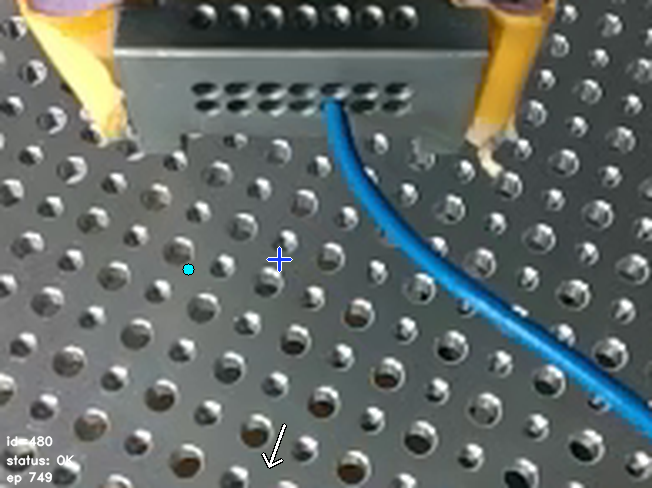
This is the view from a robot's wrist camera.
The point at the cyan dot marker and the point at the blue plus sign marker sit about 2.7 centimeters from each other.
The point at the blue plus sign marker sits 29.8 centimeters from the camera.
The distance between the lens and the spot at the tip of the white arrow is 27.0 centimeters.
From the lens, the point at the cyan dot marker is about 29.6 centimeters away.
